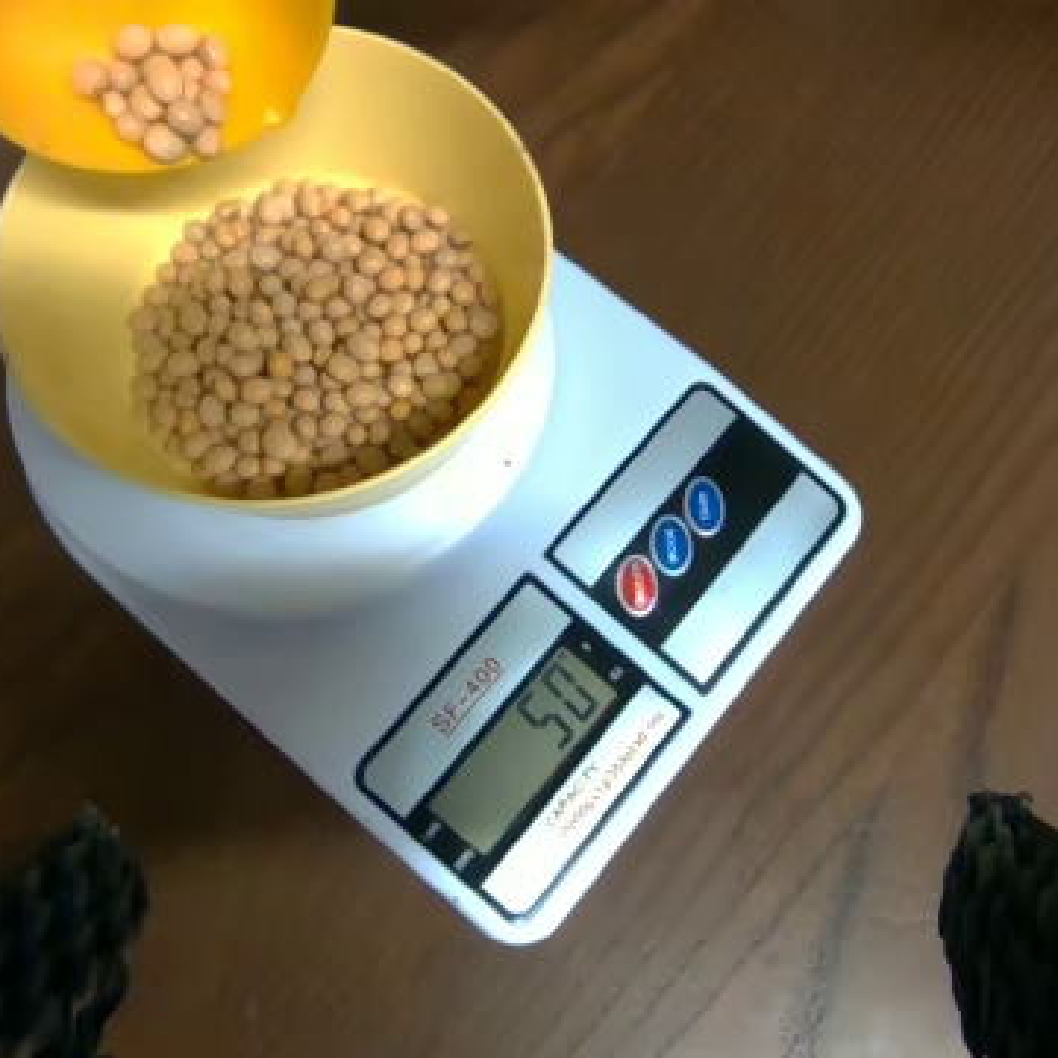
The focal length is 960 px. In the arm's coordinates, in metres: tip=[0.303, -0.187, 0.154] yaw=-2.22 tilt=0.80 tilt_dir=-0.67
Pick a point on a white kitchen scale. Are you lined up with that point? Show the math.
White kitchen scale: at (786, 451)
Going straight down, the gripper lands at: (532, 870)
Error right in the picture ≈ 0.067 m
Error up in the picture ≈ 0.110 m
Picture right, in the arm's axes = (cos(yaw), sin(yaw)) = (cos(-2.22), sin(-2.22)) = (-0.605, -0.797)
Picture up, in the arm's axes = (-sin(yaw), cos(yaw)) = (0.797, -0.605)
Move = error right × picture right + error up × picture up = 0.067 × (-0.605, -0.797) + 0.110 × (0.797, -0.605) = (0.047, -0.120) m
Target = tip + move = (0.303, -0.187) + (0.047, -0.120) = (0.350, -0.307) m
Distance to move = √(0.047² + (-0.120)²) = 0.129 m
Lined up (within 0.02 m)? 0.129 ≥ 0.02, so no
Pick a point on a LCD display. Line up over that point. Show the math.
LCD display: at (545, 721)
Going straight down, the gripper lands at: (532, 870)
Error right in the picture ≈ 0.002 m
Error up in the picture ≈ 0.035 m
Picture right, in the arm's axes = (cos(yaw), sin(yaw)) = (cos(-2.22), sin(-2.22)) = (-0.605, -0.797)
Picture up, in the arm's axes = (-sin(yaw), cos(yaw)) = (0.797, -0.605)
Move = error right × picture right + error up × picture up = 0.002 × (-0.605, -0.797) + 0.035 × (0.797, -0.605) = (0.027, -0.023) m
Target = tip + move = (0.303, -0.187) + (0.027, -0.023) = (0.330, -0.210) m
Distance to move = √(0.027² + (-0.023)²) = 0.035 m
Lined up before moving (within 0.02 m)? 0.035 ≥ 0.02, so no
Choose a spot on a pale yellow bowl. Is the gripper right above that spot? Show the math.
Pale yellow bowl: at (318, 339)
Going straight down, the gripper lands at: (532, 870)
Error right in the picture ≈ -0.055 m
Error up in the picture ≈ 0.121 m
Picture right, in the arm's axes = (cos(yaw), sin(yaw)) = (cos(-2.22), sin(-2.22)) = (-0.605, -0.797)
Picture up, in the arm's axes = (-sin(yaw), cos(yaw)) = (0.797, -0.605)
Move = error right × picture right + error up × picture up = -0.055 × (-0.605, -0.797) + 0.121 × (0.797, -0.605) = (0.130, -0.029) m
Target = tip + move = (0.303, -0.187) + (0.130, -0.029) = (0.433, -0.216) m
Distance to move = √(0.130² + (-0.029)²) = 0.133 m
Lined up (within 0.02 m)? 0.133 ≥ 0.02, so no
